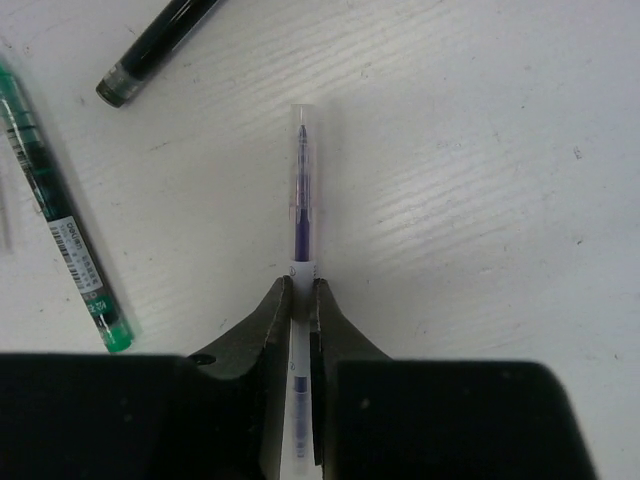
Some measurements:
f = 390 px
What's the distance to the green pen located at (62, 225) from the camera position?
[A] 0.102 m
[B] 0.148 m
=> B
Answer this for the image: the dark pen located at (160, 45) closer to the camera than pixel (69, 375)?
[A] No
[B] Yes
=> A
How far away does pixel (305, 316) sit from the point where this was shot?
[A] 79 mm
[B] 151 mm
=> B
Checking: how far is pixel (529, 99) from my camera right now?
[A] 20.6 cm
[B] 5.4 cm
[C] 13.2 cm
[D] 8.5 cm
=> C
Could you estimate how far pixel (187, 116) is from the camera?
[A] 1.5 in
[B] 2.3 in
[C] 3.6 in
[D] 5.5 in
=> D
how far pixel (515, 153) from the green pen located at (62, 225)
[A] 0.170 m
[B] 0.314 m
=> A
